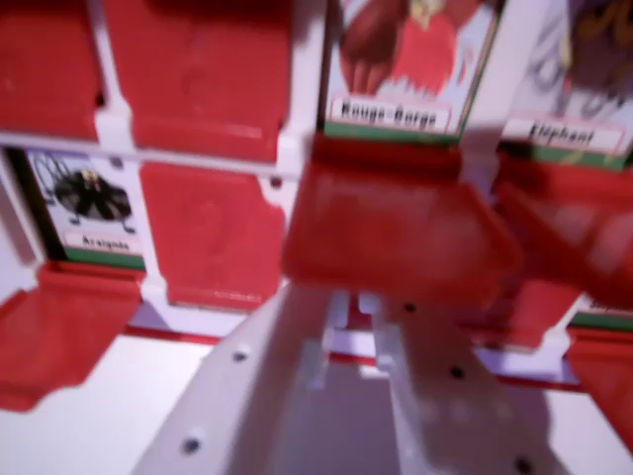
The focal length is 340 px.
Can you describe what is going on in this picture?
A pale gripper reaches over a board game with red plastic flaps set in a white frame. Some flaps are open, showing illustrated animal cards with French names, while others are closed. The picture is somewhat blurry and has a white surface along the bottom.
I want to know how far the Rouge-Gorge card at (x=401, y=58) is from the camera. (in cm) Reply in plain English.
It's roughly 5.6 cm from the lens.
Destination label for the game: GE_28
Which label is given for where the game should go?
GE_28
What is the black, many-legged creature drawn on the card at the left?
It is a cartoon spider.
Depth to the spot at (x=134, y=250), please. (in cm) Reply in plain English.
I'd estimate 8.7 cm.
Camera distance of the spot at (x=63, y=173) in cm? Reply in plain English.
About 7.6 cm from the camera.
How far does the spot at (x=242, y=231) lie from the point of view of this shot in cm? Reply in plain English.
Approximately 7.1 cm.
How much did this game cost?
I can't tell the price from the photo.
